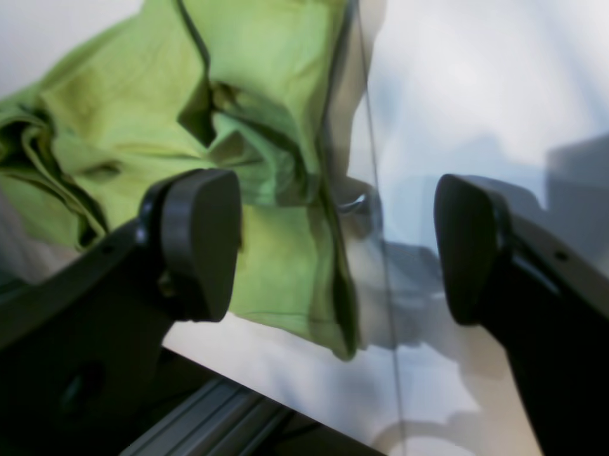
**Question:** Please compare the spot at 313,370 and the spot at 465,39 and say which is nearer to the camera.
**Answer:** the spot at 465,39

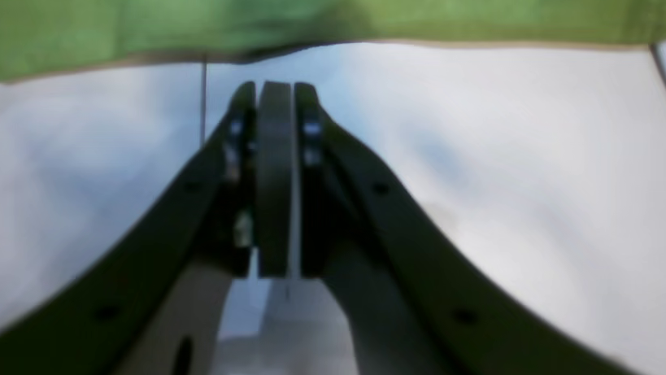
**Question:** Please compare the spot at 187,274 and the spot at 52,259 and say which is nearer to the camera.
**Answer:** the spot at 187,274

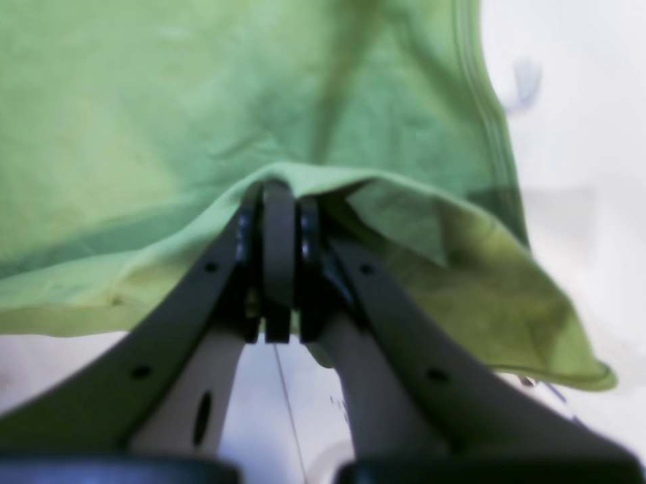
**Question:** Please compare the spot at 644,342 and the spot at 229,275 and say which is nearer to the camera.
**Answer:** the spot at 229,275

